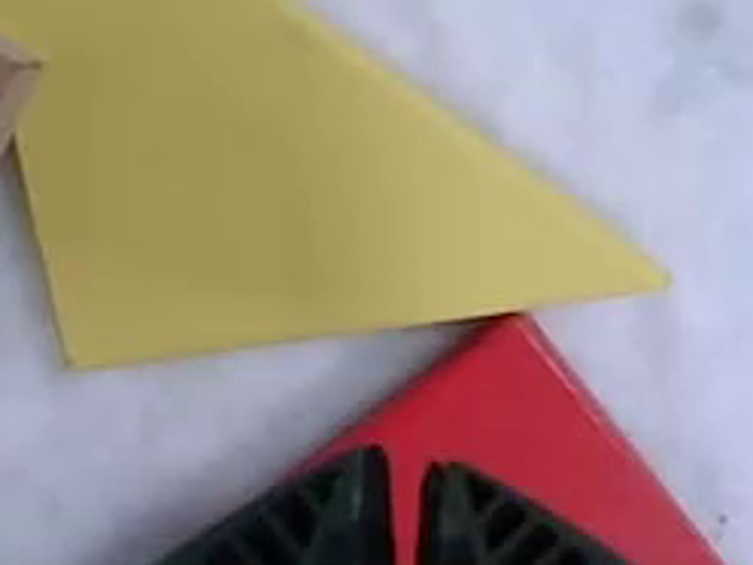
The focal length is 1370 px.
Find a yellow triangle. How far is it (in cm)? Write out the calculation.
Location: (238, 183)
Opposite edges: (66, 345), (308, 11)
Apparent size = √((308 − 66)² + (345 − 11)²) = 412 px
Real size ≈ 4.7 cm
Distance = focal length × real size ÷ apparent size = 1370 × 4.7 ÷ 412 = 15.6 cm
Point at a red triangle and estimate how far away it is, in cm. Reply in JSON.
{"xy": [502, 411], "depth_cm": 15.6}
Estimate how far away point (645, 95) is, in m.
0.15
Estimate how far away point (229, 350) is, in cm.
16.2
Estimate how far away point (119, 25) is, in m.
0.15
